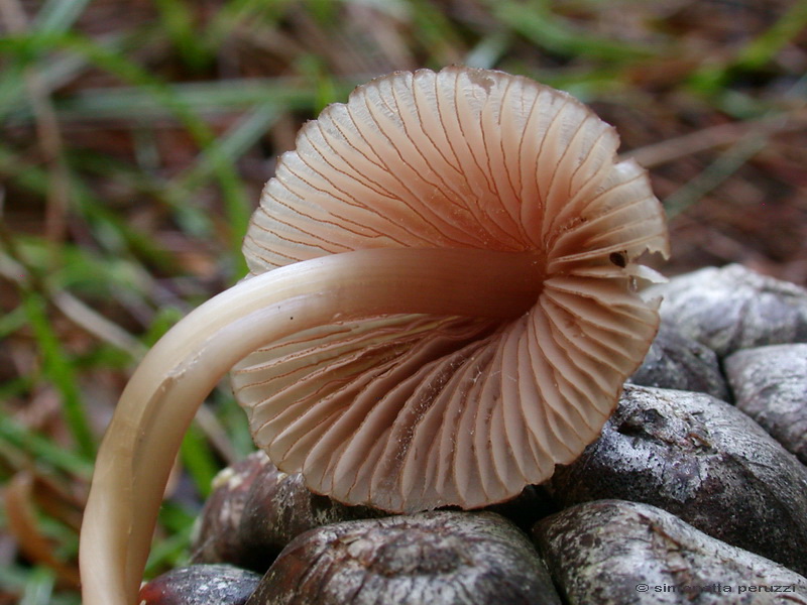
Find the depth of the mushroom cap near (453, 366). In cm, please. Around 7.9 cm.
With the gripper opened to 1 cm, will the mushroom cap near (453, 366) fit between the fingers? (yes/no) No.
